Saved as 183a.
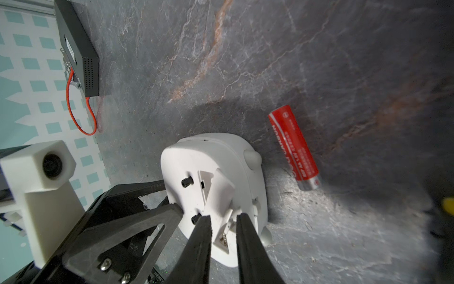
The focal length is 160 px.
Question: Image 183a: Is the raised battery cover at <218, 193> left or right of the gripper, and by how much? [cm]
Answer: To line the gripper up with the raised battery cover at <218, 193>, it needs to move 0.4cm left.

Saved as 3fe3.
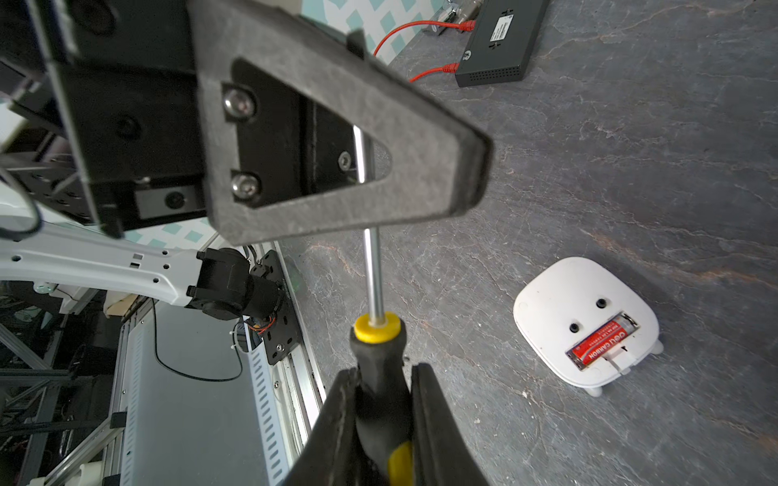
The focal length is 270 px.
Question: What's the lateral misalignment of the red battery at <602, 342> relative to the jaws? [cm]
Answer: Relative to the jaws, the side-to-side position of the red battery at <602, 342> is 18.0cm right.

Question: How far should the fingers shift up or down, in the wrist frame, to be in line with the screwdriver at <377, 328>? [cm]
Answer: On the wrist cam picture, the screwdriver at <377, 328> is away from where the fingers aim, vertically, by 2.8cm up.

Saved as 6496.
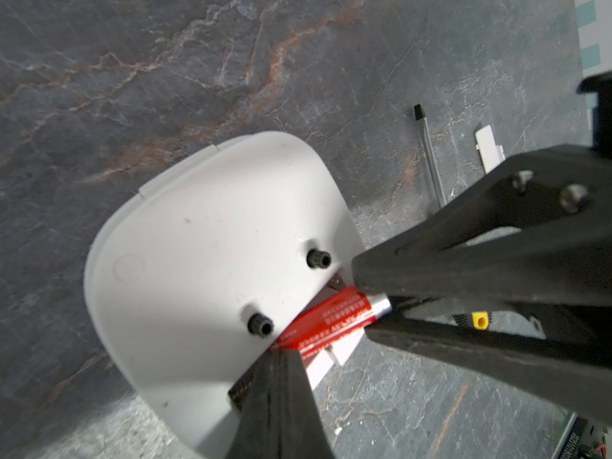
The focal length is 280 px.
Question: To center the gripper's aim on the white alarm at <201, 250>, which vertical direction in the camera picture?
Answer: For the fingers to point right at the white alarm at <201, 250>, the wrist-cam view says move up.

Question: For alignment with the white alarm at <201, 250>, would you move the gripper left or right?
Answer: In the photo, the white alarm at <201, 250> is found to the left of the gripper.

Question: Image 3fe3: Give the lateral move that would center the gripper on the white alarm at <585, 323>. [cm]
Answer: With respect to the gripper tips, the lateral displacement of the white alarm at <585, 323> is 17.1cm right.

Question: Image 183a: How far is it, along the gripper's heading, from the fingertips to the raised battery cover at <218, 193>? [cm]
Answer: The forward distance from the fingertips along the gripper's axis to the raised battery cover at <218, 193> is 1.6cm.

